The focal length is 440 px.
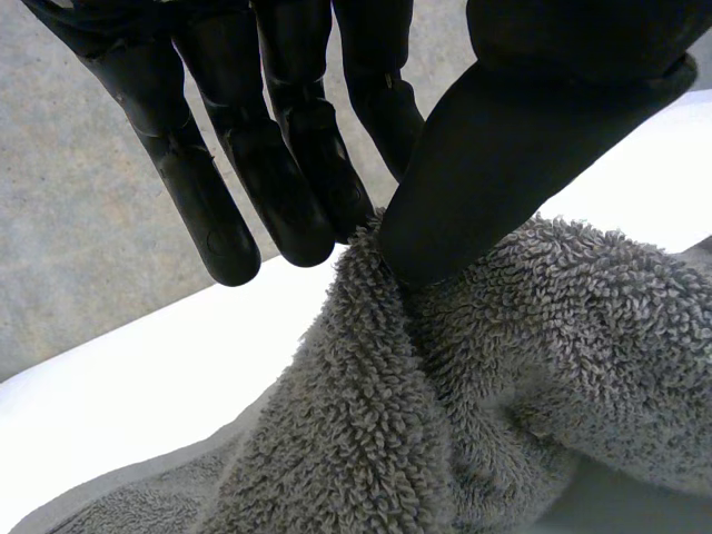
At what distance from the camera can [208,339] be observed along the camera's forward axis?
50.0 cm

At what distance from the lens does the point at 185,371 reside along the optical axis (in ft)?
1.49

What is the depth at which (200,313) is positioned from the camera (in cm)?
57.3

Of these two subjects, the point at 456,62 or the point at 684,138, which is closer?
the point at 684,138

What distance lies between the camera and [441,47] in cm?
71.6

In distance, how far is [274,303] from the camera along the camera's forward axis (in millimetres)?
530

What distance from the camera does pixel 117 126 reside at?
570 mm

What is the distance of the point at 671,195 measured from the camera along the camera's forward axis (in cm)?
41.6

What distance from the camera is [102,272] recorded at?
0.60m

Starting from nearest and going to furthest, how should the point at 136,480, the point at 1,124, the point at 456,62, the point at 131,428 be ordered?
the point at 136,480 < the point at 131,428 < the point at 1,124 < the point at 456,62

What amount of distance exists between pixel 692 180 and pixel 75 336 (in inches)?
30.22

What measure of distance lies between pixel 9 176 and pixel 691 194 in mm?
758

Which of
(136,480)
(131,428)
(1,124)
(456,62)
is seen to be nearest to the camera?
(136,480)

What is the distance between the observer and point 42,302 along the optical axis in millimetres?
582

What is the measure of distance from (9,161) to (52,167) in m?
0.04

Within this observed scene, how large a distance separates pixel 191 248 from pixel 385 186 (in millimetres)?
325

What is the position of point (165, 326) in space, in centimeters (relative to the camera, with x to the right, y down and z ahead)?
(-25.2, 7.3, 57.2)

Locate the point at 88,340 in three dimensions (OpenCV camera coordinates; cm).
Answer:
(-37.9, 9.9, 61.1)

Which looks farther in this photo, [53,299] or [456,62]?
[456,62]

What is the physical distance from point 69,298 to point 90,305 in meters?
0.03

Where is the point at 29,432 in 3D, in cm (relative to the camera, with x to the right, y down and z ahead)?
(-33.4, 16.5, 44.1)

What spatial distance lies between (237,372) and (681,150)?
559mm

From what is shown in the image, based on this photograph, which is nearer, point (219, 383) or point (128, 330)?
point (219, 383)
